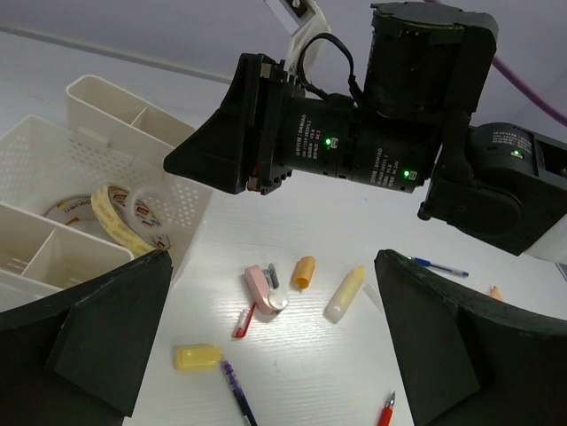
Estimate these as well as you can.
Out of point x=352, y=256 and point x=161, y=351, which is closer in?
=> point x=161, y=351
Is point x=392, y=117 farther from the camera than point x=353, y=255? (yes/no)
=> no
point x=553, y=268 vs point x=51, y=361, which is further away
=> point x=553, y=268
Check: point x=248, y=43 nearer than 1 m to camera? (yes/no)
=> yes
